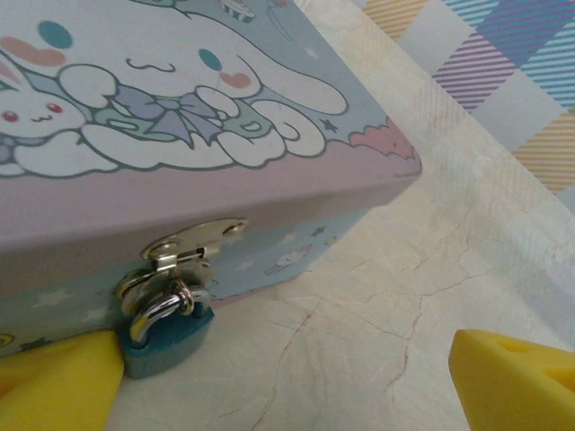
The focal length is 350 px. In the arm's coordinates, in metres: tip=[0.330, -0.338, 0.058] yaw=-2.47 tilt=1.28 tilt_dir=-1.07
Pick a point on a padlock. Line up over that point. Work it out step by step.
Padlock: pixel (168, 329)
Where the gripper would land: (228, 393)
Offset right in the picture ≈ -0.029 m
Offset up in the picture ≈ 0.004 m
Picture right, in the arm's axes = (cos(yaw), sin(yaw)) = (cos(-2.47), sin(-2.47)) = (-0.783, -0.622)
Picture up, in the arm's axes = (-sin(yaw), cos(yaw)) = (0.622, -0.783)
Move = offset right × picture right + offset up × picture up = -0.029 × (-0.783, -0.622) + 0.004 × (0.622, -0.783) = (0.025, 0.015) m
New position = tip + move = (0.330, -0.338) + (0.025, 0.015) = (0.355, -0.323) m
Length of the move = √(0.025² + 0.015²) = 0.029 m
Lined up already (within 0.02 m)? 0.029 ≥ 0.02, so no
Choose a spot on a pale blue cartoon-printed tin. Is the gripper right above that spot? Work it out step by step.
Pale blue cartoon-printed tin: pixel (156, 118)
Where the gripper would land: (228, 393)
Offset right in the picture ≈ -0.049 m
Offset up in the picture ≈ 0.024 m
Picture right, in the arm's axes = (cos(yaw), sin(yaw)) = (cos(-2.47), sin(-2.47)) = (-0.783, -0.622)
Picture up, in the arm's axes = (-sin(yaw), cos(yaw)) = (0.622, -0.783)
Move = offset right × picture right + offset up × picture up = -0.049 × (-0.783, -0.622) + 0.024 × (0.622, -0.783) = (0.053, 0.012) m
New position = tip + move = (0.330, -0.338) + (0.053, 0.012) = (0.383, -0.326) m
Length of the move = √(0.053² + 0.012²) = 0.054 m
Lined up (within 0.02 m)? 0.054 ≥ 0.02, so no
